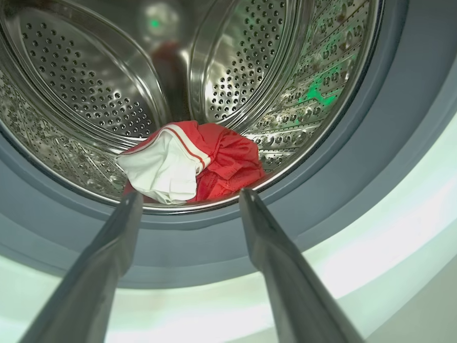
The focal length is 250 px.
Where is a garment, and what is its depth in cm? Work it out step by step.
Location: (193, 164)
Edges: (125, 172), (257, 150)
Size in pixels = sqrt((257 - 125)^2 + (172 - 150)^2) = 134 px
True size ≈ 15.5 cm
Distance from the camera = focal length * true size / size in pixels = 250 * 15.5 / 134 = 28.9 cm
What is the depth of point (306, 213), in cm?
19.9
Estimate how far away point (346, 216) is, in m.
0.19
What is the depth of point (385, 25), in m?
0.18
